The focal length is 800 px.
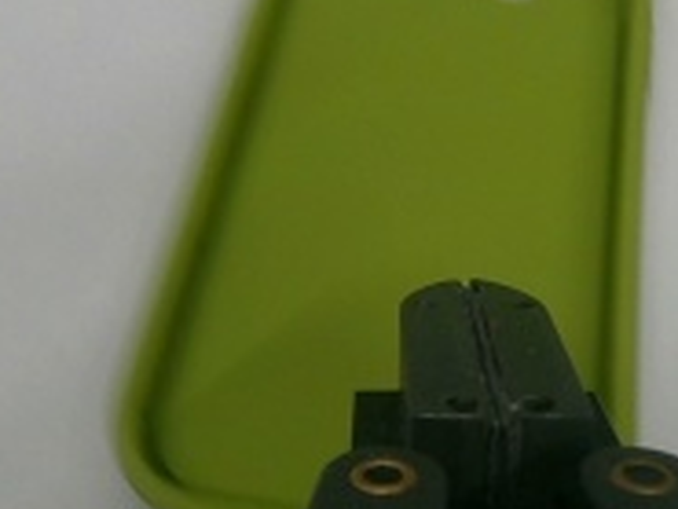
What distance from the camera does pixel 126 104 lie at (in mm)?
177

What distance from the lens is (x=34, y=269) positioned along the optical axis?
0.16 m

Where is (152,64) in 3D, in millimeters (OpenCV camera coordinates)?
(-41, -42, 181)

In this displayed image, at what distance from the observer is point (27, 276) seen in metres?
0.16

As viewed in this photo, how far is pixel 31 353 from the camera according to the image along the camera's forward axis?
15.5 centimetres

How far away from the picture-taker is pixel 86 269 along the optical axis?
162 mm

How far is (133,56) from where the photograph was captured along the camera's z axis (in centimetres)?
18.2

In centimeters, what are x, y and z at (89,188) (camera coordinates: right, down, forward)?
(-5.1, -1.3, 16.9)

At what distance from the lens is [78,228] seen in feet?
0.54

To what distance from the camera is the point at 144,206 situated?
0.17m

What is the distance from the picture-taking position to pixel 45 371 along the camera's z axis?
0.503 ft

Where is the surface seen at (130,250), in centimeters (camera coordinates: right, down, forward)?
(-4.2, -0.1, 16.3)
